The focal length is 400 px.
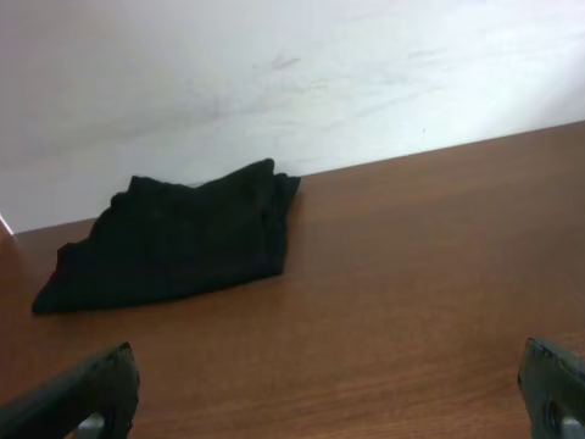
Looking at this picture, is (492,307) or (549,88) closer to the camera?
(492,307)

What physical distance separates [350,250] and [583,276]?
0.221 m

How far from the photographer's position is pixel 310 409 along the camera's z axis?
0.280 meters

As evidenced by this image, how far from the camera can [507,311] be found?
12.01 inches

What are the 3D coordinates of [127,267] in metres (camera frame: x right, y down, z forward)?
(-0.195, 0.057, 0.491)

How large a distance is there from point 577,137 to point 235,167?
0.513 metres

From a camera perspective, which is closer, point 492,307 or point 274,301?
point 492,307

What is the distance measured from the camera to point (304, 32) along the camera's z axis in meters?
0.538

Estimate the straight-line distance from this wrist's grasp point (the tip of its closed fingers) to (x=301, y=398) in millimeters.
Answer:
218

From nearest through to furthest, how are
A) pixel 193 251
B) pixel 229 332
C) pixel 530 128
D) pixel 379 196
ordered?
pixel 229 332
pixel 193 251
pixel 379 196
pixel 530 128

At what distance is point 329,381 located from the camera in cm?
29.6

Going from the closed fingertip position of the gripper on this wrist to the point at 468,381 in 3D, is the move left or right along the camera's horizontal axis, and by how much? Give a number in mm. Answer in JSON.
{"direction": "right", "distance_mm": 114}

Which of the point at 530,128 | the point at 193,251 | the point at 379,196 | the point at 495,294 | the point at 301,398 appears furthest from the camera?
the point at 530,128

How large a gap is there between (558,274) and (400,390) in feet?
0.590

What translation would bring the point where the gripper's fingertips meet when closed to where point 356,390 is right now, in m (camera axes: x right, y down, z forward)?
(0.038, 0.090, 0.187)

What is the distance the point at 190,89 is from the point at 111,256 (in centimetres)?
25.6

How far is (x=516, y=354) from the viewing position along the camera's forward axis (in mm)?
270

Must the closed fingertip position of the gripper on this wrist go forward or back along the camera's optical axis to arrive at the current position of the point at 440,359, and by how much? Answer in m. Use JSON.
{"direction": "forward", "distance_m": 0.190}

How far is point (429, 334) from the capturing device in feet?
1.006

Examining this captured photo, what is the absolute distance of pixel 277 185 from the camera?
1.842 feet

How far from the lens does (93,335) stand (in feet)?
1.383

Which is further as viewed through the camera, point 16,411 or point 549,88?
point 549,88

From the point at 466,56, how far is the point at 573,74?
0.166 m

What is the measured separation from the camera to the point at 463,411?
0.807 ft

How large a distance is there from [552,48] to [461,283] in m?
0.408

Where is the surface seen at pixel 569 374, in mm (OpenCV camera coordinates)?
(53, 30, 70)

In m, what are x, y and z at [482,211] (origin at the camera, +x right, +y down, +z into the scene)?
(0.218, -0.009, 0.435)
